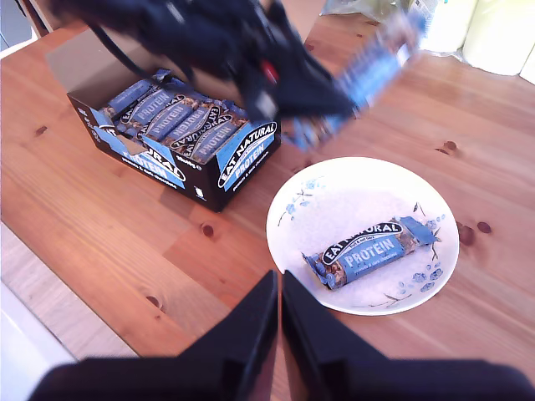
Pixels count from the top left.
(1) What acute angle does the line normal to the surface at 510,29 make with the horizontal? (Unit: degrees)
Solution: 1
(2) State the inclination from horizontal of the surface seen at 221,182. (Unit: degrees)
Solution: 88
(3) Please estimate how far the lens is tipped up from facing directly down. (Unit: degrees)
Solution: 38
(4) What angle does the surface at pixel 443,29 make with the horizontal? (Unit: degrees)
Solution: 81
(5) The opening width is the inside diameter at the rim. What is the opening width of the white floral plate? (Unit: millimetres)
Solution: 177
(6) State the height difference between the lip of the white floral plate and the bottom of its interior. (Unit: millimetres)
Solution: 29
